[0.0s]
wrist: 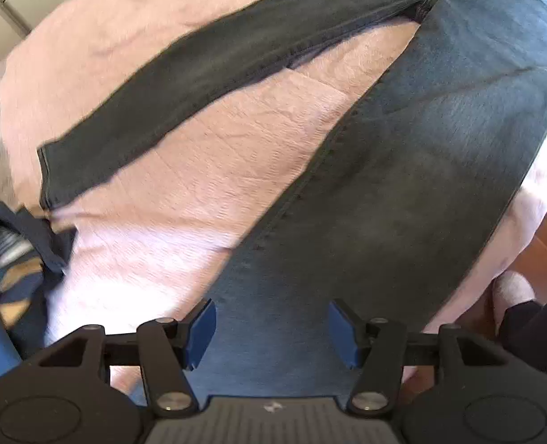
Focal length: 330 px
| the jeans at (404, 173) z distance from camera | 293 mm |
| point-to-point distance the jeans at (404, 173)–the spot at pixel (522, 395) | 265 mm |
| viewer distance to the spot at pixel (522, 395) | 51 mm |
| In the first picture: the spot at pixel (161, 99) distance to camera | 451 mm |
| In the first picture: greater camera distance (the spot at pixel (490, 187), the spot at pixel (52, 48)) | the spot at pixel (52, 48) |
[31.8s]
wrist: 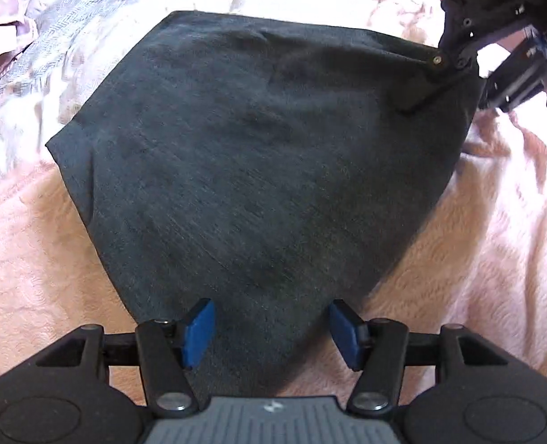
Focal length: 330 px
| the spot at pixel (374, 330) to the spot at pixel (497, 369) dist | 42 mm |
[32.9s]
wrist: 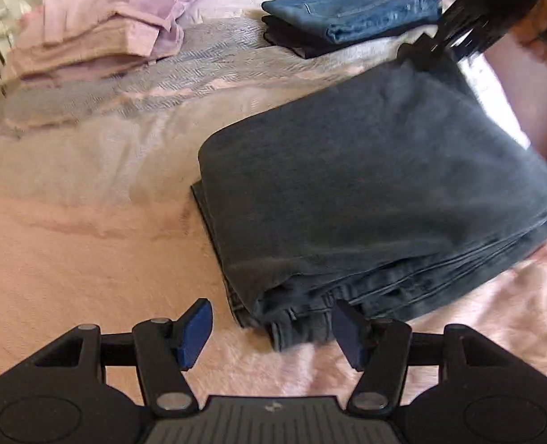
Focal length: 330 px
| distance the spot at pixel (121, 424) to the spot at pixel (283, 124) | 278 mm |
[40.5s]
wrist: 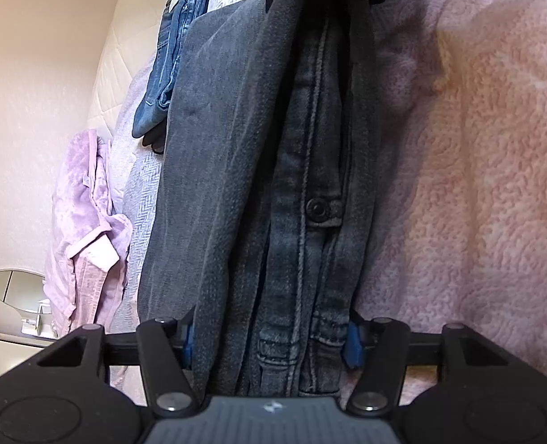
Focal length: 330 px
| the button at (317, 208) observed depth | 105 mm |
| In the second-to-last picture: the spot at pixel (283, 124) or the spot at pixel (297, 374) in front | the spot at pixel (297, 374) |
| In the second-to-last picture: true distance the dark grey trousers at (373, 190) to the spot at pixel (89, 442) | 224 mm |
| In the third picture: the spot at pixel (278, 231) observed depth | 223 mm |
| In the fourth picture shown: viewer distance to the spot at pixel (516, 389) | 51 mm |
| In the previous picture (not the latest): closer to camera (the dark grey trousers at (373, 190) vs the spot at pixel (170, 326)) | the spot at pixel (170, 326) |
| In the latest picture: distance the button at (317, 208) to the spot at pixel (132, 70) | 895 mm |
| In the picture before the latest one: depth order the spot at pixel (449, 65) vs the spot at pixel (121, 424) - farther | the spot at pixel (449, 65) |
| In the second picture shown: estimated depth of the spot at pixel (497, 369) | 61 mm |
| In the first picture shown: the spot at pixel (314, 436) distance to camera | 52 mm |
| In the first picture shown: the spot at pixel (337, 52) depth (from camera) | 393 mm |
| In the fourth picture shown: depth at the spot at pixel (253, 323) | 106 mm |
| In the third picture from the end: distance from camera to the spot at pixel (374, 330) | 97 mm |
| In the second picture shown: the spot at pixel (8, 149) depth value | 397 mm |
